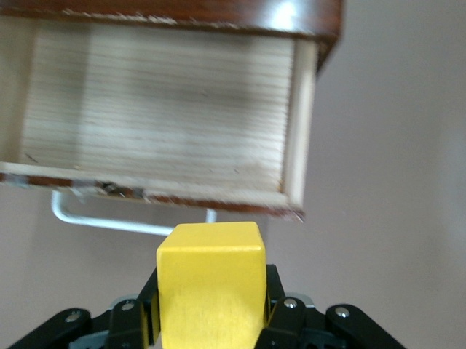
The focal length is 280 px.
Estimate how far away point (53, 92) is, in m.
0.32
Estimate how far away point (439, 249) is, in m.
0.41
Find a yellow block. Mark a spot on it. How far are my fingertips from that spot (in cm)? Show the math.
Where the fingertips would meet: pixel (216, 278), depth: about 16.4 cm
Yellow block: pixel (211, 263), depth: about 13.0 cm
Ahead = object depth - fingertip depth = 13.0 - 16.4 = -3.4 cm
Right of the fingertips: about 0.0 cm
Down from the fingertips: about -1.9 cm
Total distance = sqrt(ahead^2 + right^2 + down^2) = sqrt((-3.4)^2 + 0.0^2 + (-1.9)^2) = 3.9 cm
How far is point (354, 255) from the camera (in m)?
0.41
